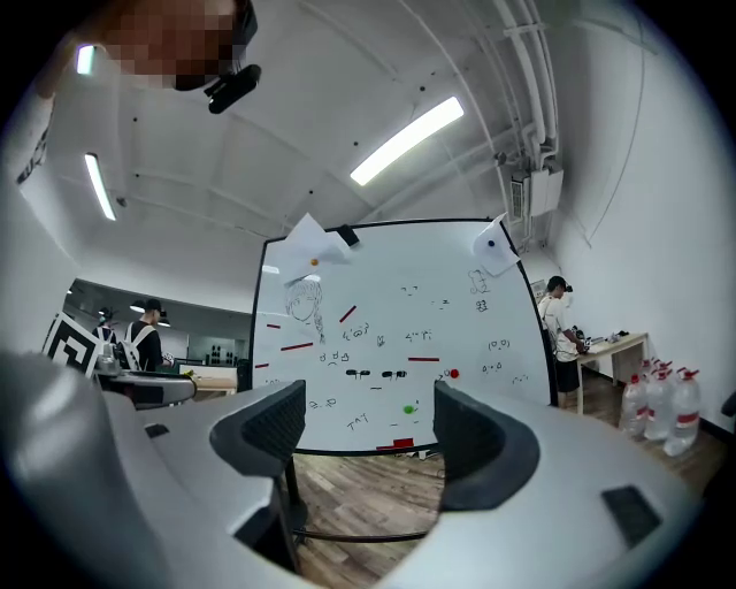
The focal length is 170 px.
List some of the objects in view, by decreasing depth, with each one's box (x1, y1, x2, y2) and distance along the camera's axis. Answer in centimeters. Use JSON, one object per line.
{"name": "black whiteboard eraser", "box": [337, 224, 359, 247], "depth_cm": 70.2}
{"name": "white paper sheet", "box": [277, 214, 348, 284], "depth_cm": 70.1}
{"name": "white paper sheet", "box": [473, 213, 519, 276], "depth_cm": 67.2}
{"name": "whiteboard", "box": [251, 220, 552, 454], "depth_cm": 58.4}

